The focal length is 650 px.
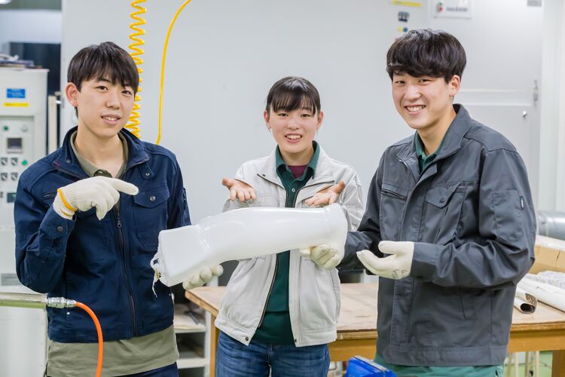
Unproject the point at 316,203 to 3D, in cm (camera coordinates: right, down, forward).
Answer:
(9, 4, 174)

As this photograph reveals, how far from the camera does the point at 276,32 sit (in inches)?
137

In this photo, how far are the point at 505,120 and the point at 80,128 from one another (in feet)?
10.4

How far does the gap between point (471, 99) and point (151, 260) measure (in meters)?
3.03

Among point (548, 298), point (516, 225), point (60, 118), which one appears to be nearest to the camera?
point (516, 225)

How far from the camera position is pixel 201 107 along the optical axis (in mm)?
3385

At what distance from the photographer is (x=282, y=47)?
350 cm

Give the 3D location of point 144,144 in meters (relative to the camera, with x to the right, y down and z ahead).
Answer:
(-0.35, -0.11, 1.67)

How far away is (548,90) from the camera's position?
4.28m

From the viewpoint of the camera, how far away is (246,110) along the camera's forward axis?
346 centimetres

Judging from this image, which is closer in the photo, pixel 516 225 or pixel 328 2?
pixel 516 225

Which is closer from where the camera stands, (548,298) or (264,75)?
(548,298)

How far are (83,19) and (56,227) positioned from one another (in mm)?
2030

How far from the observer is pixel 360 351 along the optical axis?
6.89 feet

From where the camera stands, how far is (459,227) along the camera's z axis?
1449mm

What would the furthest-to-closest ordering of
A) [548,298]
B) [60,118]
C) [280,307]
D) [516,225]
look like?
[60,118] → [548,298] → [280,307] → [516,225]

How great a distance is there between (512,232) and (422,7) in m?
2.65

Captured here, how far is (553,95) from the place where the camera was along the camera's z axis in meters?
4.28

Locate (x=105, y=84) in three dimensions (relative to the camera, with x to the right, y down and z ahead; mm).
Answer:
(-425, -249, 1564)

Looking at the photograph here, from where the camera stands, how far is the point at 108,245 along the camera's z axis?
1530 millimetres

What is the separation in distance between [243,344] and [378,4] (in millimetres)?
2429

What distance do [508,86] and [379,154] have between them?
1.08 metres

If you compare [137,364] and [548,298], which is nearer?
[137,364]
